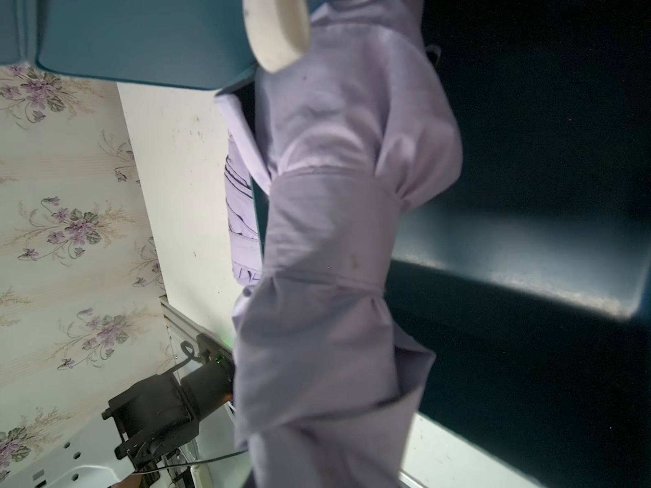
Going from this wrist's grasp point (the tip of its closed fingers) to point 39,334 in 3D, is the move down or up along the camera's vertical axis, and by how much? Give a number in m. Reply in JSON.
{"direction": "down", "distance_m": 0.104}

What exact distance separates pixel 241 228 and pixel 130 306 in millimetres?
510

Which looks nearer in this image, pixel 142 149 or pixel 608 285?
pixel 608 285

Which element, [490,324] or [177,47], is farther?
[490,324]

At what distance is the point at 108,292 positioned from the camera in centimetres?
54.9

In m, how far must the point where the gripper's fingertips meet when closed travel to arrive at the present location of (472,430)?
0.083

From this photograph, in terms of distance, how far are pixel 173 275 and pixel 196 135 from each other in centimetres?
29.4

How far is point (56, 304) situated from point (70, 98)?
1.175ft

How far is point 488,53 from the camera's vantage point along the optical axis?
0.420 feet

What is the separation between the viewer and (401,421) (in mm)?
90

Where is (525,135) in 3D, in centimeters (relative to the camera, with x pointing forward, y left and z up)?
(12.7, -9.0, 4.6)

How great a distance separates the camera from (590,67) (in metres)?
0.109

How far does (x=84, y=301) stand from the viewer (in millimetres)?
524

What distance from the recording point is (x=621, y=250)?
11.7cm

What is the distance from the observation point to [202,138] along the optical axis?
12.71 inches

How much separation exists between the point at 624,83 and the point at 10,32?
201mm

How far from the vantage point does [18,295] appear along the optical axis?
0.457m

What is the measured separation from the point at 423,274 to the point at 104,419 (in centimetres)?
38.8

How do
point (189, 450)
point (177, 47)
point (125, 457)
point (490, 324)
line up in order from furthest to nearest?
point (125, 457)
point (490, 324)
point (177, 47)
point (189, 450)

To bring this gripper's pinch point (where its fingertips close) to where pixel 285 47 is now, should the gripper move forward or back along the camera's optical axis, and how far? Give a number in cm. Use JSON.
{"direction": "back", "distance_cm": 3.7}

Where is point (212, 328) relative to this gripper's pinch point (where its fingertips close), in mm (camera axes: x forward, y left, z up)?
(346, 182, -79)

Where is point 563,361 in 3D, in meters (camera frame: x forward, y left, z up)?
(0.140, -0.117, -0.054)

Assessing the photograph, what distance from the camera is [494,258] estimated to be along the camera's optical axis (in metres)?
0.148

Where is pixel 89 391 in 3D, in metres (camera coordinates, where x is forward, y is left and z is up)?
(0.541, 0.485, -0.281)

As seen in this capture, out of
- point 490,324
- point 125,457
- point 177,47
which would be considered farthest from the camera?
point 125,457

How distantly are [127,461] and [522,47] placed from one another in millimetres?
467

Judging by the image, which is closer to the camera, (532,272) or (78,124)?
(532,272)
